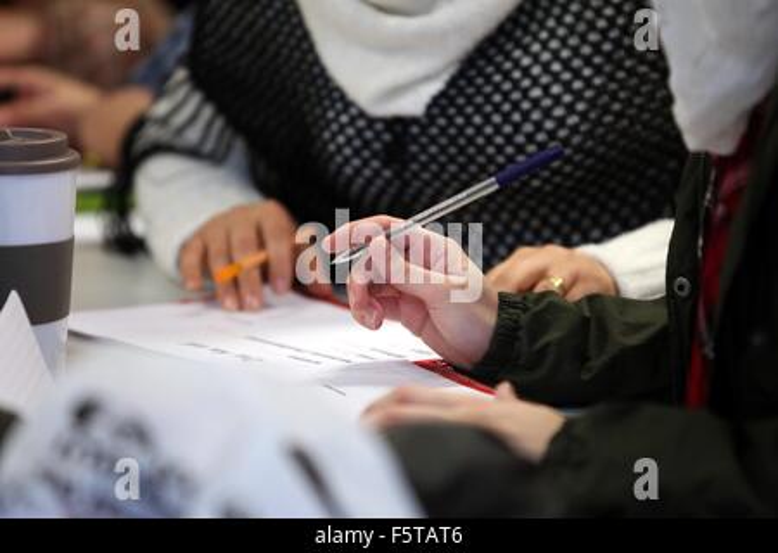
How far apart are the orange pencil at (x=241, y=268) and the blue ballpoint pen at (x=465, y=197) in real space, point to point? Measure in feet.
0.8 feet

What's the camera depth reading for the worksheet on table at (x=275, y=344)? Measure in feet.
4.1 feet

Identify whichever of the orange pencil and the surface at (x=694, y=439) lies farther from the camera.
the orange pencil

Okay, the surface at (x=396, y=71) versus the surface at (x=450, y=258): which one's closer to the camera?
the surface at (x=450, y=258)

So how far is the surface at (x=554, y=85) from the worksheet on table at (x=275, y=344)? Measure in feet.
0.9 feet

